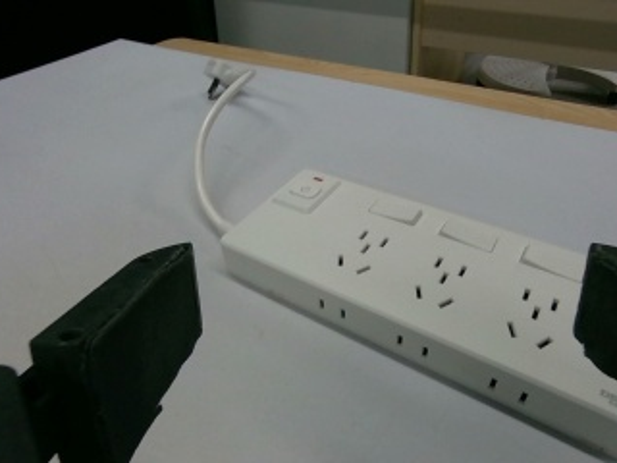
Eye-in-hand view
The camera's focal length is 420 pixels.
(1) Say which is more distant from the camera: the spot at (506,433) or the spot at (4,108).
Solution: The spot at (4,108)
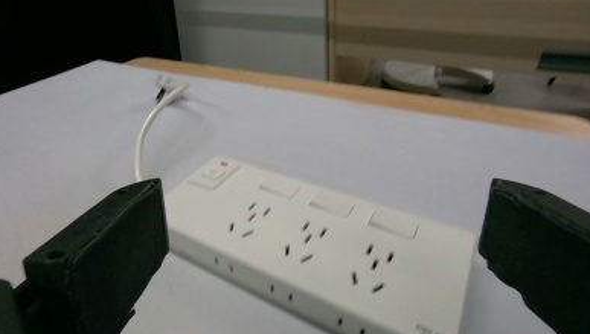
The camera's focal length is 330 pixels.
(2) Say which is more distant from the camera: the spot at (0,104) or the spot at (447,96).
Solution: The spot at (447,96)
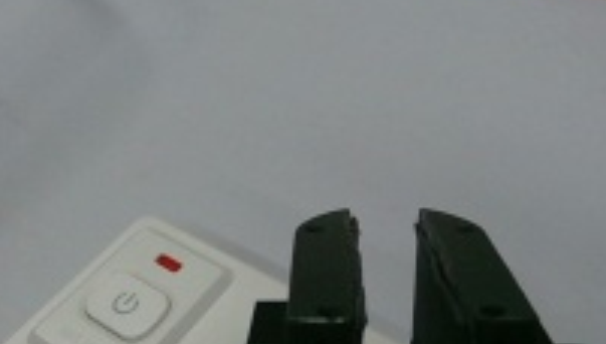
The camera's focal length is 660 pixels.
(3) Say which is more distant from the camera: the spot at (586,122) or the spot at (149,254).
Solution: The spot at (586,122)
